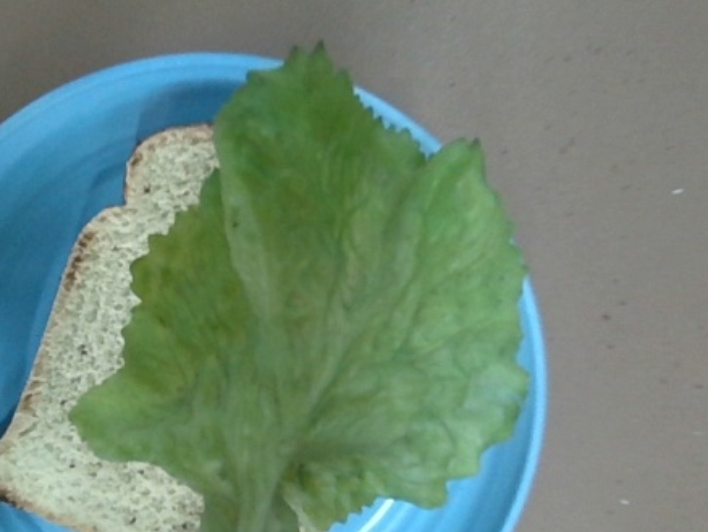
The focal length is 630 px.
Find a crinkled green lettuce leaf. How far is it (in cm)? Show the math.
Location: (322, 337)
Edges: (154, 237), (493, 442)
Span in pixels = sqrt((493 - 154)^2 + (442 - 237)^2) = 396 px
Actual span: about 9.3 cm
Distance from the camera = focal length * actual span / span in pixels = 630 * 9.3 / 396 = 14.8 cm
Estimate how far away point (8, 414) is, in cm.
19.6
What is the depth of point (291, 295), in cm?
13.4
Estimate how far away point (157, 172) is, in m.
0.17
